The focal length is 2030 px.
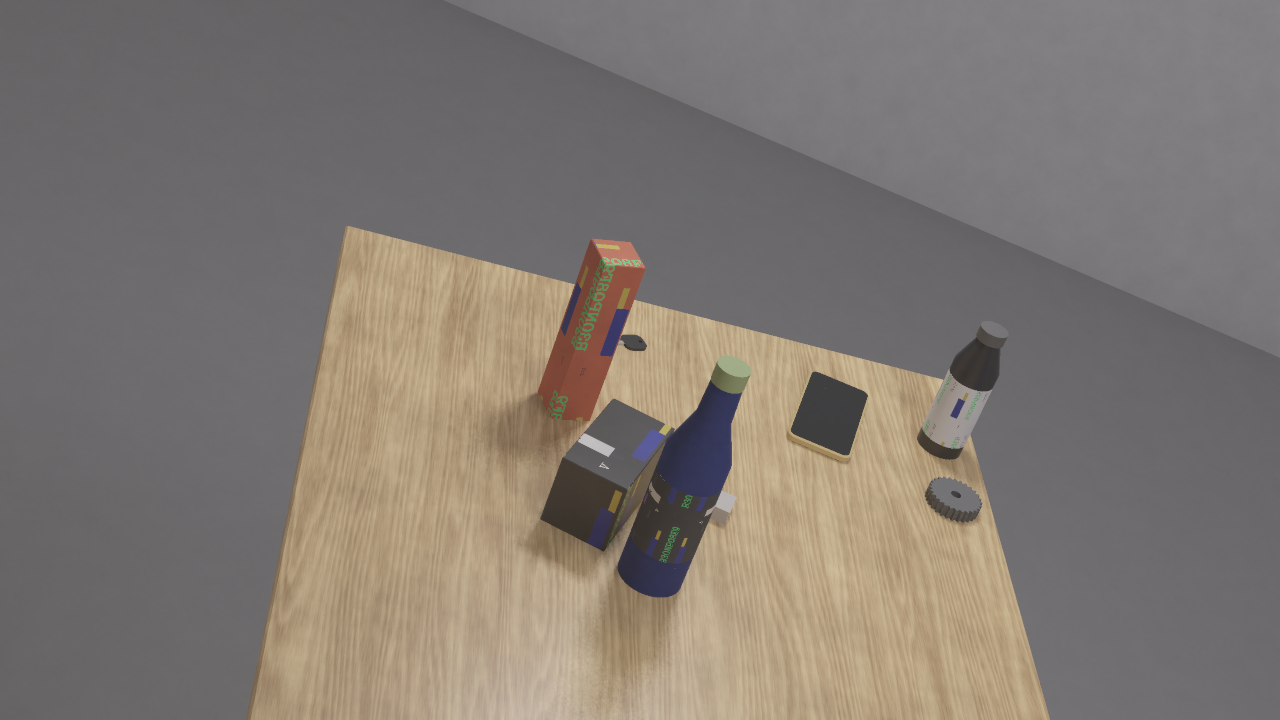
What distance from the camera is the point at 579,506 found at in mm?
1794

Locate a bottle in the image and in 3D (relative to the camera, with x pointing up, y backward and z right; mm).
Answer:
[684, 488], at (-109, -1713, 38)

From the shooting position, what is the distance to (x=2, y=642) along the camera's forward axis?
8.793 ft

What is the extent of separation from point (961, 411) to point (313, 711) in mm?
827

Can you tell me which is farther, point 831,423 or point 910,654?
point 831,423

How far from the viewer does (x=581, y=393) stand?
194.5 centimetres

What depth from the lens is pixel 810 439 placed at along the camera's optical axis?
2052 mm

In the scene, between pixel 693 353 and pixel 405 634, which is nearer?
pixel 405 634

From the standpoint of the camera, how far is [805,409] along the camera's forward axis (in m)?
2.097

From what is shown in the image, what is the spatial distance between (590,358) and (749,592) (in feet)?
0.899

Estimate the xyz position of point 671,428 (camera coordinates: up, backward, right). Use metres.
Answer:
(-0.063, -1.871, 0.029)

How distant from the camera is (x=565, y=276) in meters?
3.927

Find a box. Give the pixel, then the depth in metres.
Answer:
(605, 474), 1.778 metres

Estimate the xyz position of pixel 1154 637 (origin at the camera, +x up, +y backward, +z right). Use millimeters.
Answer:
(-484, -3532, 897)

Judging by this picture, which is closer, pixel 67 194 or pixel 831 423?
pixel 831 423

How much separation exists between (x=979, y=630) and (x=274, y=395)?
1709 mm

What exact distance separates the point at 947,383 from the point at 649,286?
194.0cm

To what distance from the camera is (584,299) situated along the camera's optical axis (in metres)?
1.896

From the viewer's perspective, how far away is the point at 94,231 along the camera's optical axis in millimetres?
3549
